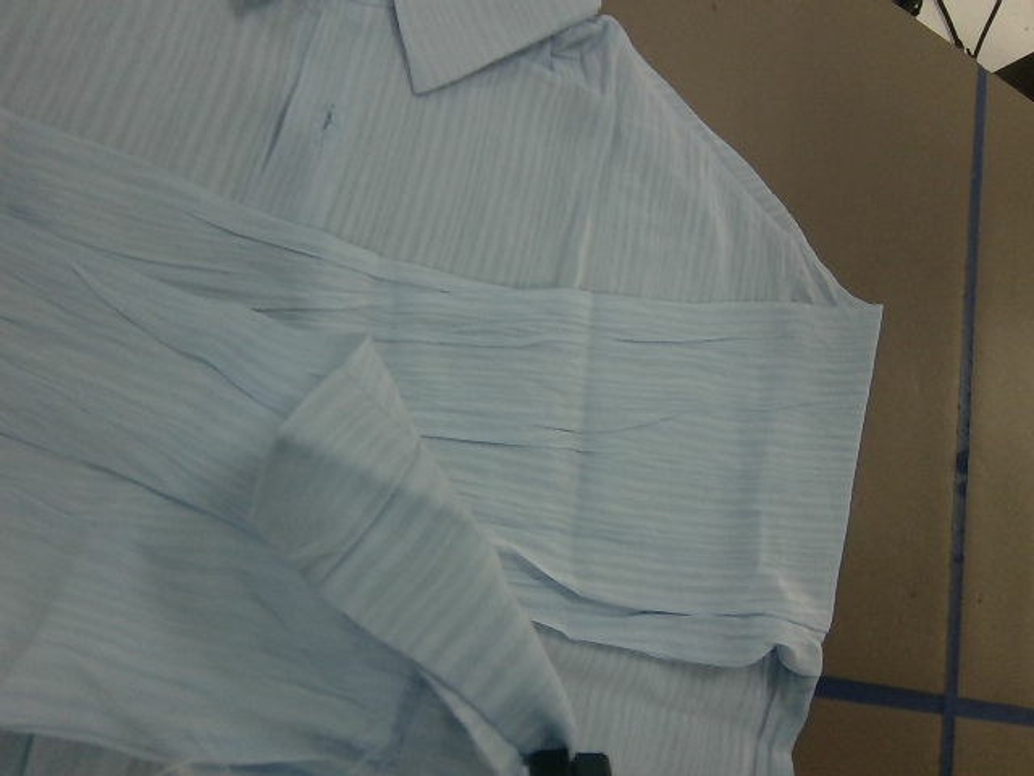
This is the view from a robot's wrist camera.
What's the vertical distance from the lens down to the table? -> 26.1 cm.
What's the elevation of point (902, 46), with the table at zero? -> 0.0 cm.
